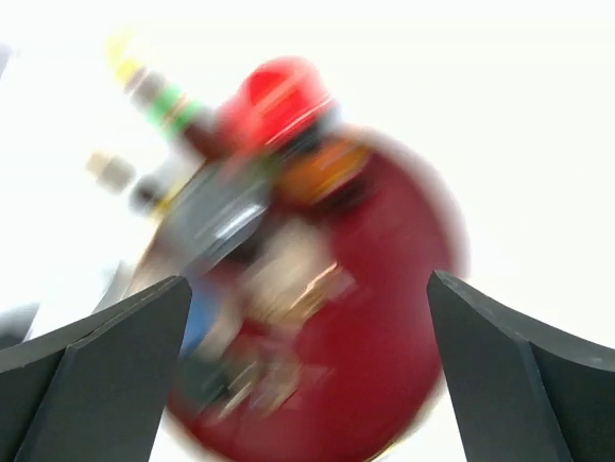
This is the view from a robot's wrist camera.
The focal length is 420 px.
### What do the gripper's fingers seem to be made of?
They look like dark plastic or rubber.

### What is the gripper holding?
Nothing, it's open.

### Can you measure the tray at 385,341 to the spot at 3,439? Tell me briefly.
About 279 mm.

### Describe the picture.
A blurry view between two dark gripper fingers shows a round dark red surface with assorted items clustered on its left and upper side, against a bright white background.

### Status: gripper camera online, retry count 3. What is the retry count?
The retry count is 3.

